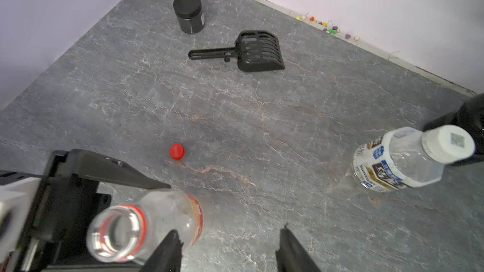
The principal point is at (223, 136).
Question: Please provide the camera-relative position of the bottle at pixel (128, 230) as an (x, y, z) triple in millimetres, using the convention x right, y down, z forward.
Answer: (-68, 63, 134)

